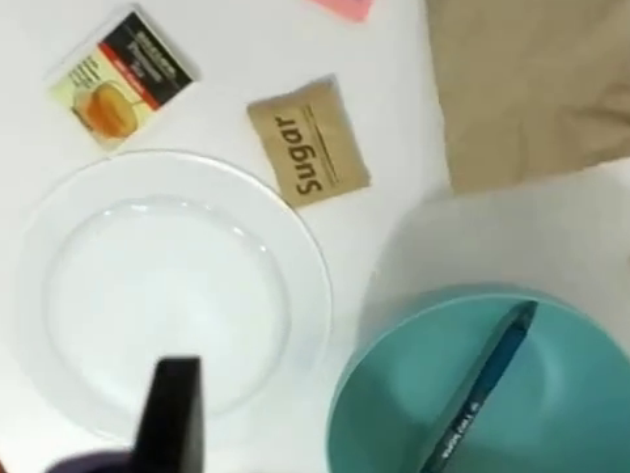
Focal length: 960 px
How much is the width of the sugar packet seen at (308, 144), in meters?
0.046 m
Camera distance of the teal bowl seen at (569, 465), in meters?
0.543 m
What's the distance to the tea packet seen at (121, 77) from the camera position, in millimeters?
501 mm
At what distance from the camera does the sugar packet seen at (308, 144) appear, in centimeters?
51.1 cm
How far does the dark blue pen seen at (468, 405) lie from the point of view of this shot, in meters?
0.536 m
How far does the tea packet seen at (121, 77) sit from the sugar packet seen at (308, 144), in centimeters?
10.4 cm
